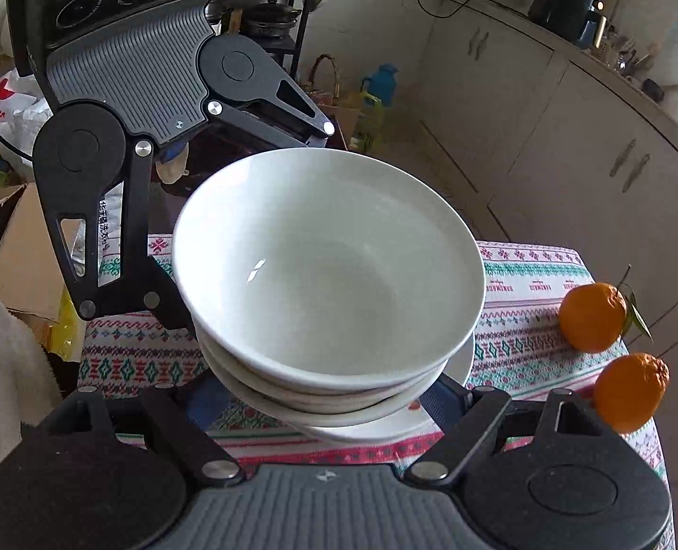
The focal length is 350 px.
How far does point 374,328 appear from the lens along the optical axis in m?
0.133

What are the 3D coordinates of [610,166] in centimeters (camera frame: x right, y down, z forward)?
(78.1, -31.6, 75.8)

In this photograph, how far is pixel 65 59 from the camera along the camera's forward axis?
0.289ft

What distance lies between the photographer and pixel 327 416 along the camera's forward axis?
0.099 metres

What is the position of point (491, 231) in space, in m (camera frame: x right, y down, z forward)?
(0.594, -0.170, 1.279)

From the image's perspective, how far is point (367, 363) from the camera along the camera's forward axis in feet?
0.401

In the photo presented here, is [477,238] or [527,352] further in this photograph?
[477,238]

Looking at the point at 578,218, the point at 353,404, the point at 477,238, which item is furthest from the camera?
the point at 477,238

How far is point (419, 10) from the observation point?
1298 mm

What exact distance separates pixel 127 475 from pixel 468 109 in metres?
1.578

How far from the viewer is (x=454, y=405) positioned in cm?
10.2

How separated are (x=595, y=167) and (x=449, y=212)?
3.376 feet

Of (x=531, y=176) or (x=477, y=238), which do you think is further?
(x=477, y=238)

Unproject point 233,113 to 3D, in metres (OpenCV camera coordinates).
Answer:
(-0.049, -0.077, 0.150)

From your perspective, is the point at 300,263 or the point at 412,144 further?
the point at 412,144

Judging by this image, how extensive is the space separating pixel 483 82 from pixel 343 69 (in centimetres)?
67.5

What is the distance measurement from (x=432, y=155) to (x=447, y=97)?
292 mm

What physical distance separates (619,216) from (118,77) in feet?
3.594

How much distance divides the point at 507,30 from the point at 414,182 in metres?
1.377

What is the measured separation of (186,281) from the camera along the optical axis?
0.291 feet

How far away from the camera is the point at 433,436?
0.236 meters

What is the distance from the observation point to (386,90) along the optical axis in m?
1.446

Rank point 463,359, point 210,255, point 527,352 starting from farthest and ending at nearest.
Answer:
1. point 527,352
2. point 463,359
3. point 210,255
